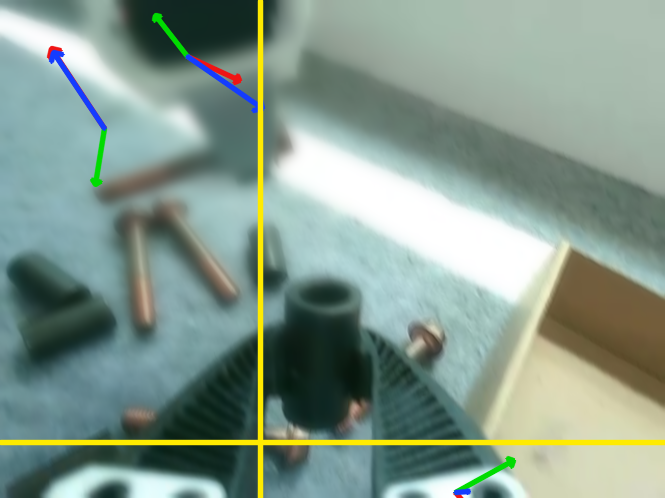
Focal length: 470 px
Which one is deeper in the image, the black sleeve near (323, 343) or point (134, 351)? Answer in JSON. {"answer": "point (134, 351)"}
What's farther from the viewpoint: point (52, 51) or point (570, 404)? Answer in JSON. {"answer": "point (52, 51)"}
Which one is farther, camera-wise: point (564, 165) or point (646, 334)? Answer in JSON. {"answer": "point (564, 165)"}
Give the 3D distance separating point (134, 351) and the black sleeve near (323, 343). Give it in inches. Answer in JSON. {"answer_in": 5.5}
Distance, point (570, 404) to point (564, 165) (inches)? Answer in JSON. {"answer_in": 9.6}
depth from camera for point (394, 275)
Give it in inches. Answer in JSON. {"answer_in": 10.9}
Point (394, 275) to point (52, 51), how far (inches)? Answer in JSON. {"answer_in": 13.1}
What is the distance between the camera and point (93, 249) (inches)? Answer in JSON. {"answer_in": 9.7}
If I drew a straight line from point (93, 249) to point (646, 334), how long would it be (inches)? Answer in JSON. {"answer_in": 11.7}
